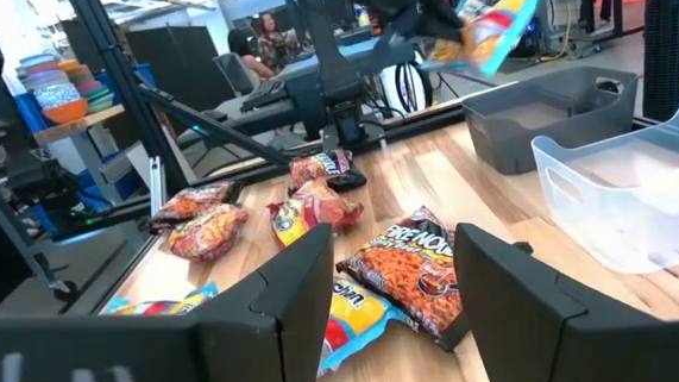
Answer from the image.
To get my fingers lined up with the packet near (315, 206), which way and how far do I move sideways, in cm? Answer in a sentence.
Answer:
Taken left-right from the claw, the packet near (315, 206) is located 6.7 cm to the left.
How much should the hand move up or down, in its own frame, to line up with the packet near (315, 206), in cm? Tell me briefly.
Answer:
Go 15.3 cm down.
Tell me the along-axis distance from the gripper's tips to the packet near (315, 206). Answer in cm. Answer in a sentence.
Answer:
The along-axis distance from the fingertips to the packet near (315, 206) works out to 34.4 cm.
